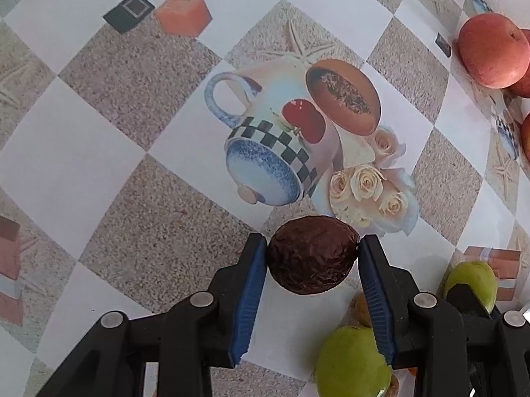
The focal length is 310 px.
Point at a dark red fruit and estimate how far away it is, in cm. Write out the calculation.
Pixel: (299, 112)
Endpoints: (289, 101), (323, 136)
Span in pixels = √((323 - 289)² + (136 - 101)²) = 49 px
Physical span ≈ 2.6 cm
Distance = focal length × physical span / span in pixels = 310 × 2.6 / 49 = 16.4 cm
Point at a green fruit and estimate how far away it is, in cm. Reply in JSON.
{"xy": [352, 376], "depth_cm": 11.8}
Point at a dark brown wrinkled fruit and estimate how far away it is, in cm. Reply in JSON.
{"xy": [310, 254], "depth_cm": 11.0}
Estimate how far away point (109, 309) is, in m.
0.105
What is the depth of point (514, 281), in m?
0.230
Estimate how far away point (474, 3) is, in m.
0.297
